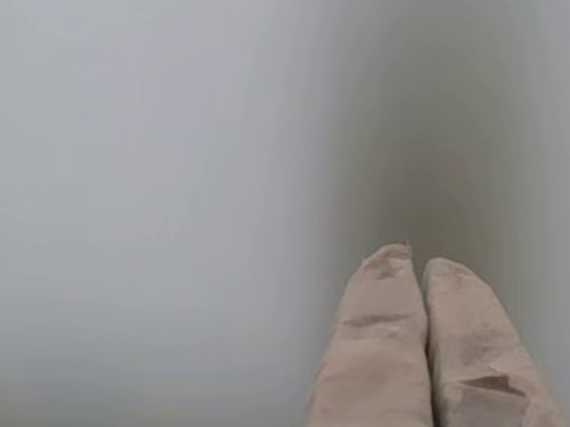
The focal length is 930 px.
Question: If I drew a straight line from the surface at (x=166, y=111) to the surface at (x=366, y=227), how long would it be?
Answer: approximately 0.13 m

Question: Depth reading at the surface at (x=166, y=111)?
Answer: approximately 0.50 m

Question: Distance, the surface at (x=556, y=291) to the surface at (x=12, y=144)?
Answer: approximately 0.32 m

